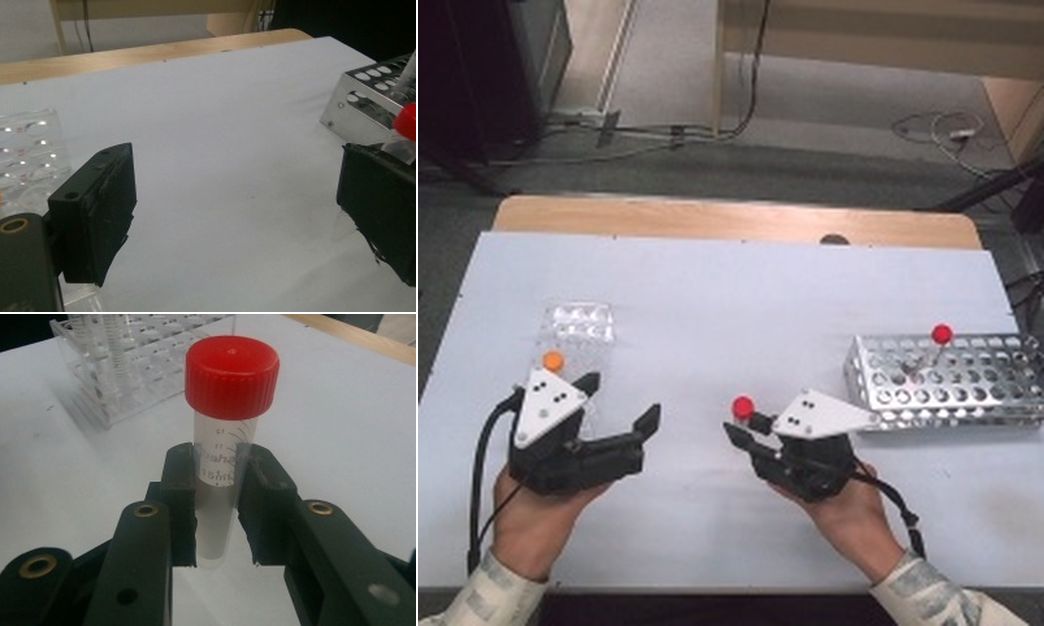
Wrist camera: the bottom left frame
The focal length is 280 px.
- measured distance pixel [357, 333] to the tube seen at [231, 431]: 48.4 centimeters
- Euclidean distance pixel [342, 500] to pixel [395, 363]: 23.6 centimeters
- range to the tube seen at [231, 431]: 7.2 centimeters
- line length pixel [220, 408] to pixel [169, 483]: 2.6 centimeters
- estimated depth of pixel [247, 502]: 9.0 centimeters
